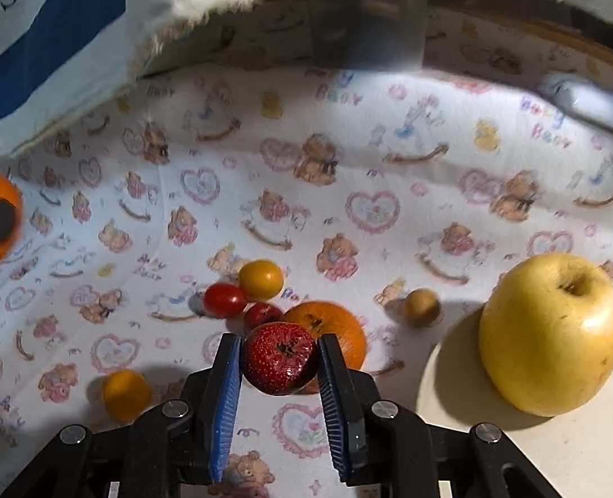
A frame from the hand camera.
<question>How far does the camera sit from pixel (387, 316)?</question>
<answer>Around 8.8 in.</answer>
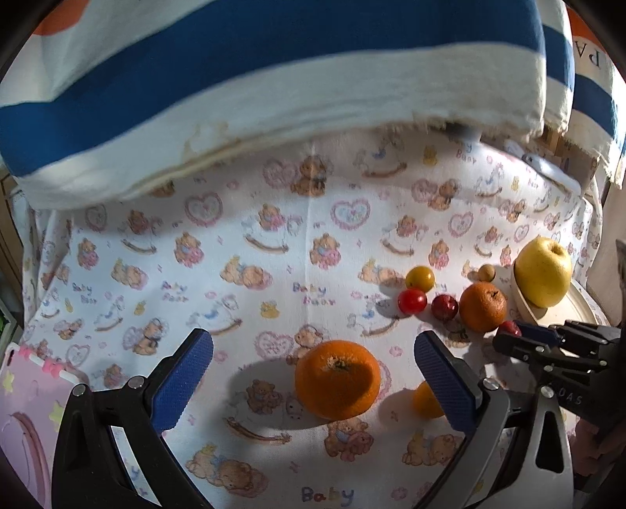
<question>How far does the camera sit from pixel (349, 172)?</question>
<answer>Around 7.4 in.</answer>
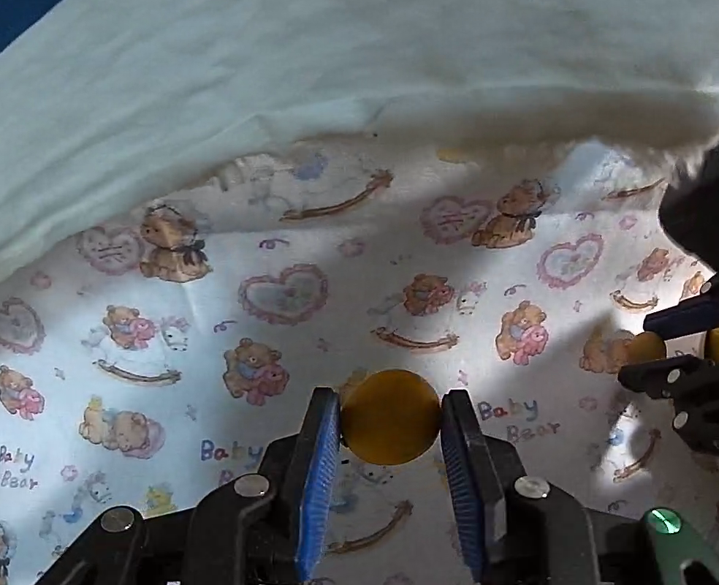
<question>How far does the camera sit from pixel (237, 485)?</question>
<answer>Around 3.1 in.</answer>
